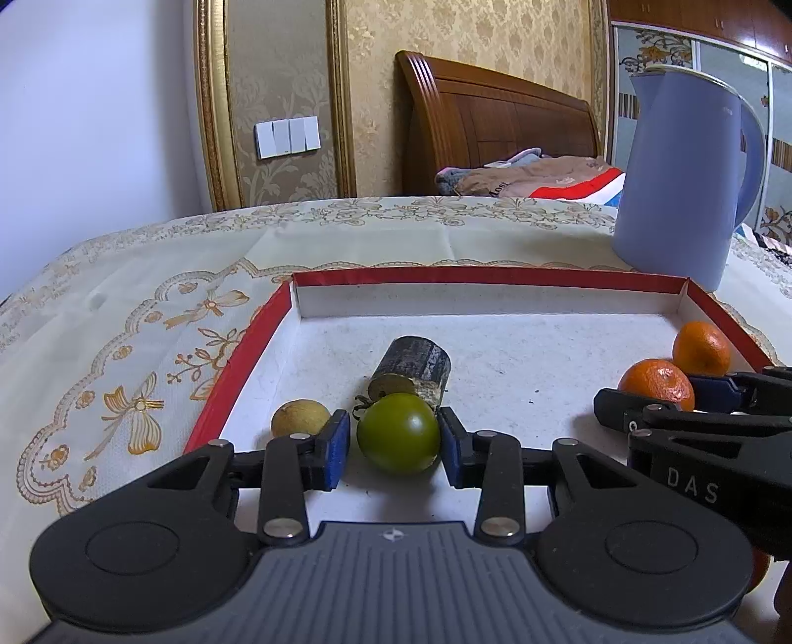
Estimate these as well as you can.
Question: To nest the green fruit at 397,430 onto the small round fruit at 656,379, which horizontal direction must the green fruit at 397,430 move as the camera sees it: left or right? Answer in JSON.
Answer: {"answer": "right"}

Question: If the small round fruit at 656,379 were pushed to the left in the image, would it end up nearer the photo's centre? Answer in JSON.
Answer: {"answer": "yes"}

